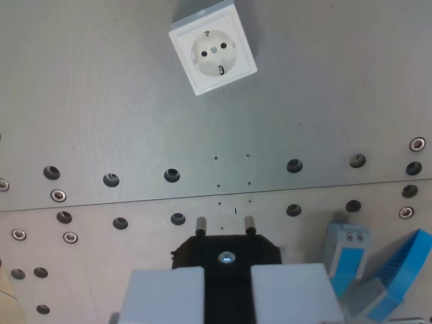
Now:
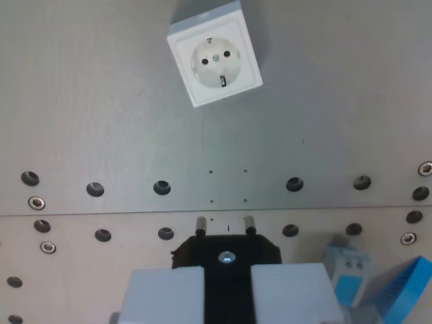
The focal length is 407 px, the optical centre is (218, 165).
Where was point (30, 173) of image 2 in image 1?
[51, 168]
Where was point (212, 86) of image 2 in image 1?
[211, 75]
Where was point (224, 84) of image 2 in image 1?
[222, 73]
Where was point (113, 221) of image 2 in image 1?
[129, 210]
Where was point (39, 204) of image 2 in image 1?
[60, 197]
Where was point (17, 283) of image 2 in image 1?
[42, 273]
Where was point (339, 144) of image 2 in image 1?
[333, 125]
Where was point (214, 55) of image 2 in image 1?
[212, 47]
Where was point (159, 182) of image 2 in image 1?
[169, 170]
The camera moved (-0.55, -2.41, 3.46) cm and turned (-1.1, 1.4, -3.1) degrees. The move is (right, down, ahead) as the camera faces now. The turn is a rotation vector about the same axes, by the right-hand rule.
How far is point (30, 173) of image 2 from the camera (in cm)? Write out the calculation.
Same point in image 1: (51, 168)
Lens distortion: small
Corrected for the turn = (51, 168) rotated by (1.1, -1.4, 3.1) degrees = (40, 151)
Disparity in y = 151 − 173 = -22 px
Pixels from centre = 151 − 165 = -14 px
Depth = (focal length × move down − pixels from centre × move ahead) / disparity = (407 × (-2.41) − (-14) × 3.46) / (-22) = (-980.87 − (-48.44)) / (-22) = -932.43 / (-22) = 42.4 cm
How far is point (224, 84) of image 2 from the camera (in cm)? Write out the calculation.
Same point in image 1: (222, 73)
Lens distortion: small
Corrected for the turn = (222, 73) rotated by (1.1, -1.4, 3.1) degrees = (217, 65)
Disparity in y = 65 − 84 = -19 px
Pixels from centre = 65 − 165 = -100 px
Depth = (focal length × move down − pixels from centre × move ahead) / disparity = (407 × (-2.41) − (-100) × 3.46) / (-19) = (-980.87 − (-346)) / (-19) = -634.87 / (-19) = 33.4 cm
